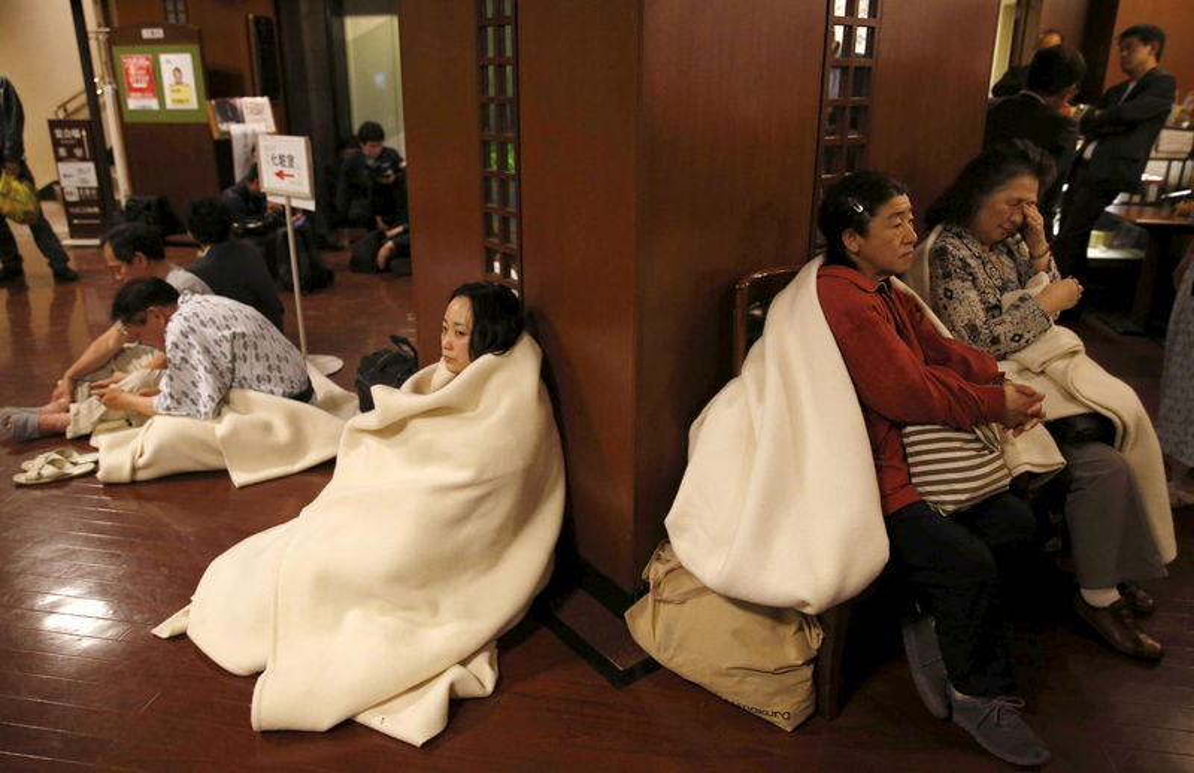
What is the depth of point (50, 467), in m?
3.582
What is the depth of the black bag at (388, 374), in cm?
358.0
